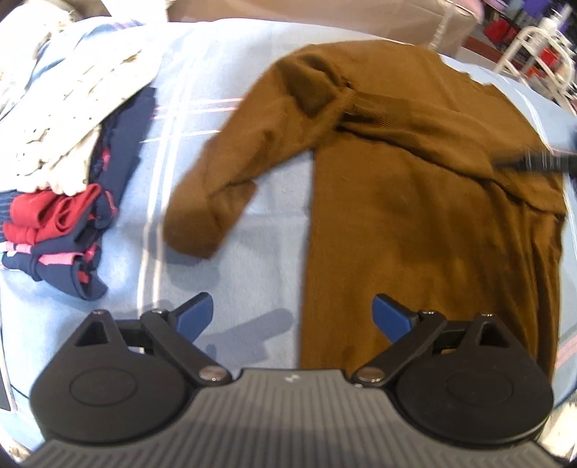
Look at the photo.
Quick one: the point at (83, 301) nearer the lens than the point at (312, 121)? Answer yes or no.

Yes.

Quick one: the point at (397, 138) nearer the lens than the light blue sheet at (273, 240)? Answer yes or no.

No.

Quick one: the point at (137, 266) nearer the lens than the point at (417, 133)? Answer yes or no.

Yes.

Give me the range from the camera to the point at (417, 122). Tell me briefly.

The camera sees the point at (417, 122) at a depth of 26.0 centimeters.

